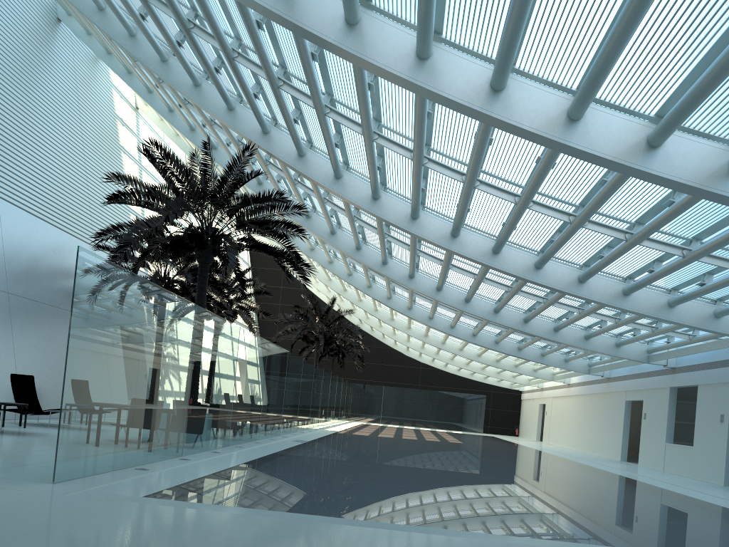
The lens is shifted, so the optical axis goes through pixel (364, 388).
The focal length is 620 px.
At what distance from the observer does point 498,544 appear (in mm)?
5796

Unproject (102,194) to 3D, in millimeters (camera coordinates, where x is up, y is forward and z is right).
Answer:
(6992, 22267, -9386)

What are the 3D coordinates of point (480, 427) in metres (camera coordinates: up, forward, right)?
(-2.64, 42.50, 7.92)

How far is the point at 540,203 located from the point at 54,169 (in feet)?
51.5

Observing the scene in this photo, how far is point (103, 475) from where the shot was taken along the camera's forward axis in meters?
7.77

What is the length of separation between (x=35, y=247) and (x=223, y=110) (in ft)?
24.7

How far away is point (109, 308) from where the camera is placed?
25.3 feet

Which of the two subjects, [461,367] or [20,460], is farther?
[461,367]

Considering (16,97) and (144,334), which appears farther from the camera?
(16,97)

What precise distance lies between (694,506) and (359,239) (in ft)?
38.7

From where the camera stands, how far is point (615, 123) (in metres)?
7.15

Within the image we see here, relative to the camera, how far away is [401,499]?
27.6 feet

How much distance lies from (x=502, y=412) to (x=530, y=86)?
124ft

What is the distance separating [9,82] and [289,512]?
1710cm

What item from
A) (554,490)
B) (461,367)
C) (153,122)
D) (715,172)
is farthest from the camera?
(461,367)

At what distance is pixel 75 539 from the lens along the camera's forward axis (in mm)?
4551

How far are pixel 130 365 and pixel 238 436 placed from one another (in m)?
6.10

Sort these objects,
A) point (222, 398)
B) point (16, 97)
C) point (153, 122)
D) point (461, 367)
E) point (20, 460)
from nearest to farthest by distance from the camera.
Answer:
point (20, 460) < point (222, 398) < point (16, 97) < point (153, 122) < point (461, 367)

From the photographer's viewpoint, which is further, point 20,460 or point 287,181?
point 287,181

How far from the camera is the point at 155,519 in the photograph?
5486mm

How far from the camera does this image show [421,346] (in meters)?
37.7

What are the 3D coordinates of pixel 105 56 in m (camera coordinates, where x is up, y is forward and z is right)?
(10.93, 20.42, -8.54)

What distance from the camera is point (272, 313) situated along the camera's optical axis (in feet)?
148
